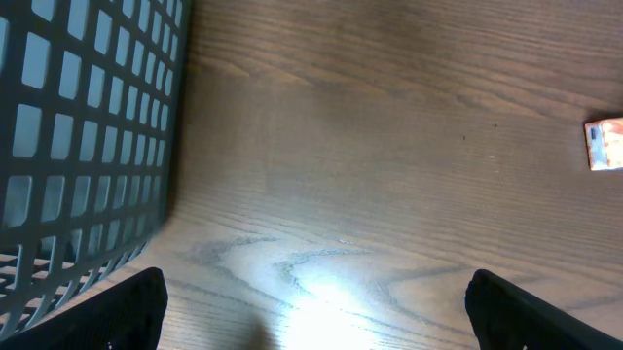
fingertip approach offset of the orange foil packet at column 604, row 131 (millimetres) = 249
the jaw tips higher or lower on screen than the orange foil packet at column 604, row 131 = lower
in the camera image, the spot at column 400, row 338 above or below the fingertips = below
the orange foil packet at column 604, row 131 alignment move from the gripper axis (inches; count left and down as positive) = (-12.2, 1.3)
